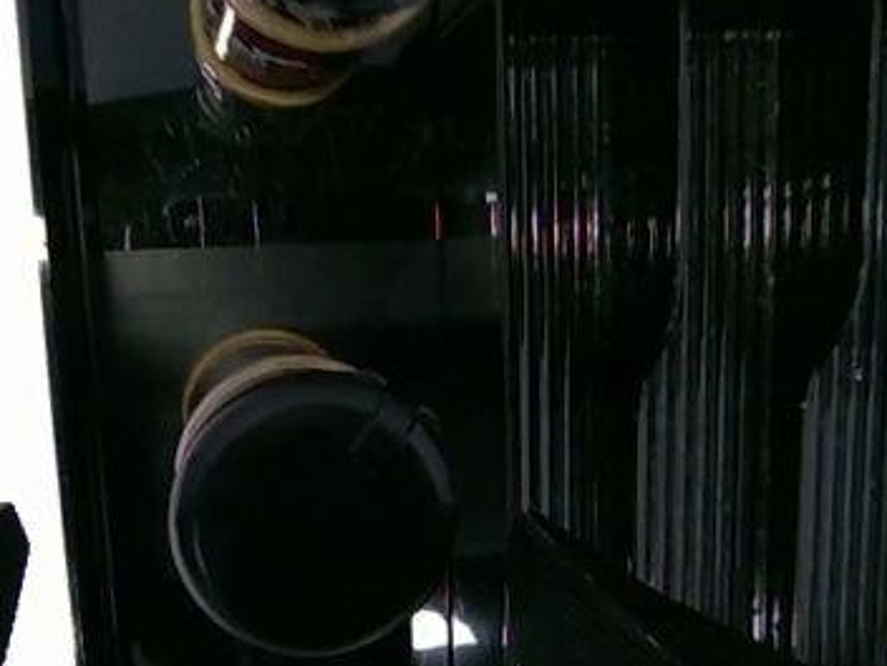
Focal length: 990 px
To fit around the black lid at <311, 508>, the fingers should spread 3.6cm.
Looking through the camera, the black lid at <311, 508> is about 12.3cm away.
